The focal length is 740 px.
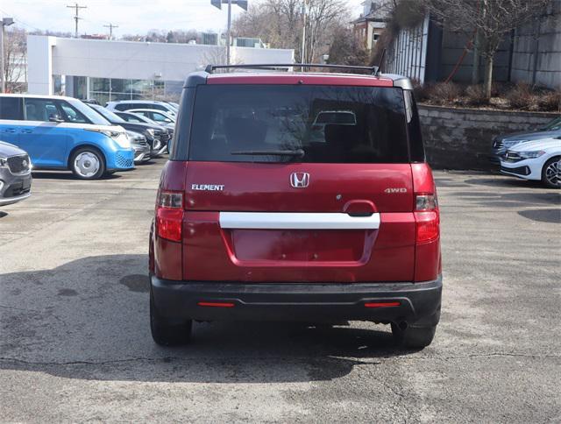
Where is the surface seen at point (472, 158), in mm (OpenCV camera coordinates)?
(5547, -1561, 21422)

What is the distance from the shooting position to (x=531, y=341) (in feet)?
18.8

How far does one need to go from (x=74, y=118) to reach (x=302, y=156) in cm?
1324

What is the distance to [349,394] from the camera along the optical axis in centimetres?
461

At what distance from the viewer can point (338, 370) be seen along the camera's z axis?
16.6ft

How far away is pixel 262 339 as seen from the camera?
5.74m

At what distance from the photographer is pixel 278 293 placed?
15.2ft

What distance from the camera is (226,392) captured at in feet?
15.2

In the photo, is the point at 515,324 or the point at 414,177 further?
the point at 515,324

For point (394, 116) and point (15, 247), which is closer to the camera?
point (394, 116)

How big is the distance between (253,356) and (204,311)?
31.4 inches

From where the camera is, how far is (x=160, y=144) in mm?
22906

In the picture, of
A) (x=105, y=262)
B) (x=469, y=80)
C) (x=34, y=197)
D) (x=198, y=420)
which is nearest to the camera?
(x=198, y=420)

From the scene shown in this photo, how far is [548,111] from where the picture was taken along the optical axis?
67.4 feet

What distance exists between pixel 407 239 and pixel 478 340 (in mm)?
1530

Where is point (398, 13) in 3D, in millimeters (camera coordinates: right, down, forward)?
(5319, -8958, 33375)

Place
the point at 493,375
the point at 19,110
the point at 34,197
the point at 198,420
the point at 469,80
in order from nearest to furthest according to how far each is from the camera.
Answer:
the point at 198,420 < the point at 493,375 < the point at 34,197 < the point at 19,110 < the point at 469,80

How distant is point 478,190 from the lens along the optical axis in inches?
625

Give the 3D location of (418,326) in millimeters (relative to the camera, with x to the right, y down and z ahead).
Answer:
(953, 790, 5105)

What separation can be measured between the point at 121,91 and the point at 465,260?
48.3m

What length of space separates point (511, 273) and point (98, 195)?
8495 millimetres

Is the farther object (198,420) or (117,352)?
(117,352)

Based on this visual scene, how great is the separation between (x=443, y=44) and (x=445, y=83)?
14.4 ft
